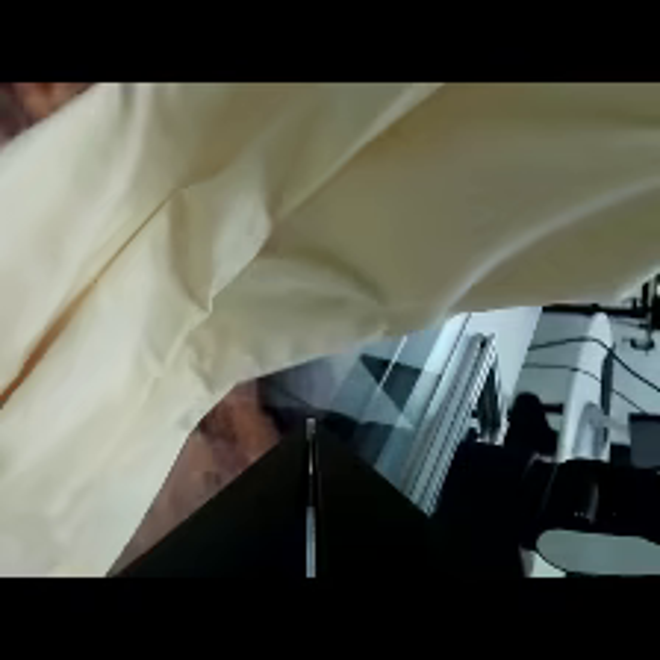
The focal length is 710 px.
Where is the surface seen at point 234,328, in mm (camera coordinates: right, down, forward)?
(-39, -7, 375)

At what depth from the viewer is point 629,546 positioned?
58.0 centimetres

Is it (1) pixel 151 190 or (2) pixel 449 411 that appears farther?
(2) pixel 449 411

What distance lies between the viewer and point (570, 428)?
4.668 feet

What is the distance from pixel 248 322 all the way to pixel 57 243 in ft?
0.419

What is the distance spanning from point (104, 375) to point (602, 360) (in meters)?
1.524

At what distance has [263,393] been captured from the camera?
0.441 metres

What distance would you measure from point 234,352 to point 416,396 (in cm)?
29.4

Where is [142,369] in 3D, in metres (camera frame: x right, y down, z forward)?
(-0.076, 0.013, 0.329)

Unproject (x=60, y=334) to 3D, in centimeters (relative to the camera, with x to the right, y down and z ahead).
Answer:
(-10.0, -0.3, 28.6)

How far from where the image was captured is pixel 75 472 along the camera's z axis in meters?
0.307

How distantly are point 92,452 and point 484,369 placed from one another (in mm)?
540

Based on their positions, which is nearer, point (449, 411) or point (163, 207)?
point (163, 207)

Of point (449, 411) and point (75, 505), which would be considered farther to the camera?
point (449, 411)

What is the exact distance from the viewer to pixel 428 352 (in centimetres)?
65.6

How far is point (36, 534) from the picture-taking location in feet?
0.965

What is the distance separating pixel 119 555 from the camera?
1.126 feet

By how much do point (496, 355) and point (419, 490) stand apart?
225 millimetres

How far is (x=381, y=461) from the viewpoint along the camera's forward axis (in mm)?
589

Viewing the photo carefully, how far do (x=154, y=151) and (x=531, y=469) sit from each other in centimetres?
49.5

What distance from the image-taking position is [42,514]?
0.295 metres
